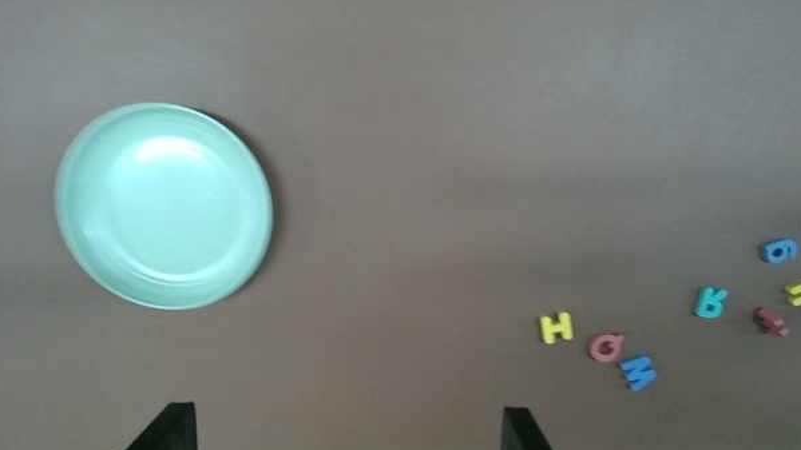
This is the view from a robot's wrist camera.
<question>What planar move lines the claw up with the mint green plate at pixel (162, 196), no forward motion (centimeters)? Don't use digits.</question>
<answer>Twenty-one centimetres left / seven centimetres up.</answer>
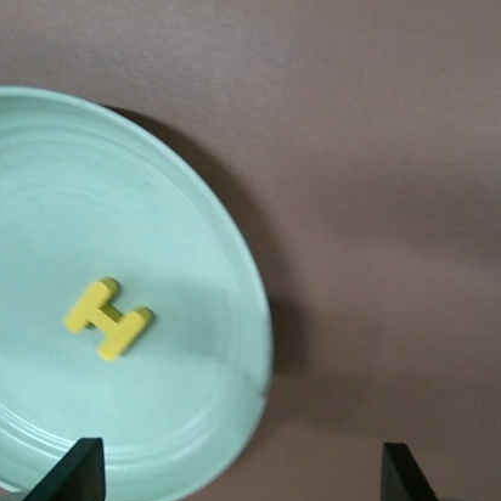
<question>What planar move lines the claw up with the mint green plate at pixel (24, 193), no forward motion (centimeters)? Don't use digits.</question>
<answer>Ten centimetres left / ten centimetres up.</answer>
